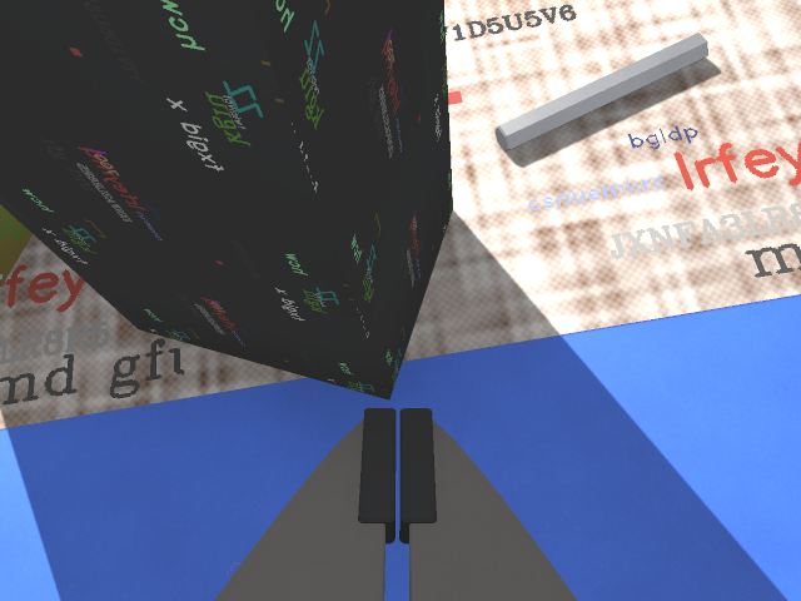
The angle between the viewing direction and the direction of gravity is 26 degrees.
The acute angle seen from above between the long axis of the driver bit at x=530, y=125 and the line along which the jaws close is 27 degrees.
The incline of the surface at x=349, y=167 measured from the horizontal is 90 degrees.
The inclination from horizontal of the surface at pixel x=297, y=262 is 90 degrees.
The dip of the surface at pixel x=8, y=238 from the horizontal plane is 72 degrees.
